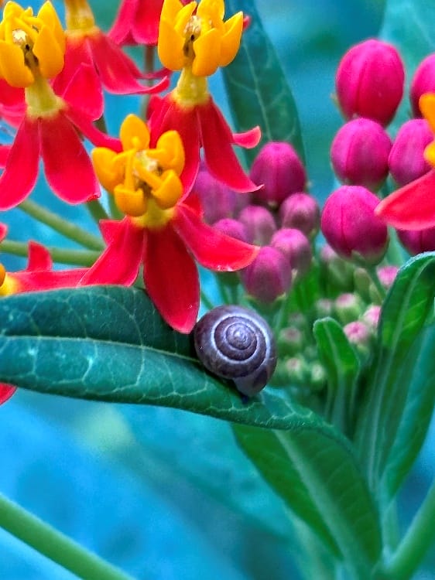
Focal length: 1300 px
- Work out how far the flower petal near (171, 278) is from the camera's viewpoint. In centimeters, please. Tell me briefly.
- 9.7 cm from the camera.
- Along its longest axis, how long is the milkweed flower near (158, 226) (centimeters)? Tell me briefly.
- Best guess, 1.6 cm.
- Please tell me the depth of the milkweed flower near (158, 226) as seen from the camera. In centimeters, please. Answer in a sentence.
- That's 9.8 cm.
